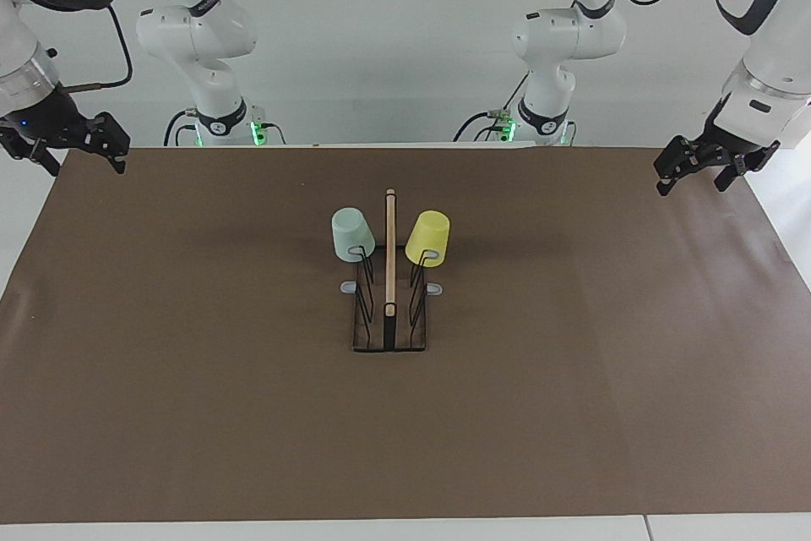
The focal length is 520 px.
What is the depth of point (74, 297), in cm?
99.4
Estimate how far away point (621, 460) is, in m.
0.839
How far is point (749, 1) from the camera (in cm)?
56.8
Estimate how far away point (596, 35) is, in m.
1.110
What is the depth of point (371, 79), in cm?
183.5
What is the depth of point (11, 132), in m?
0.657
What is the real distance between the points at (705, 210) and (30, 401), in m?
1.384
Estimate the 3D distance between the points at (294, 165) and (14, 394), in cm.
69.1
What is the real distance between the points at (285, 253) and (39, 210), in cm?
54.6
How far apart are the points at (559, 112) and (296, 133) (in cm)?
107.0
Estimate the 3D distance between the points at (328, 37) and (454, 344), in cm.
117.2
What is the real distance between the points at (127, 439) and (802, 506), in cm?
107.5
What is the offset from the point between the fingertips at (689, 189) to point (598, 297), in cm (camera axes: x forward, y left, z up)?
24.1, 3.7, -18.4
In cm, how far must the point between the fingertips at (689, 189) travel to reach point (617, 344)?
32.3
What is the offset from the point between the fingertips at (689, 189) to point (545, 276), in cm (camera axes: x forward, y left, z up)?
27.2, 13.2, -14.5
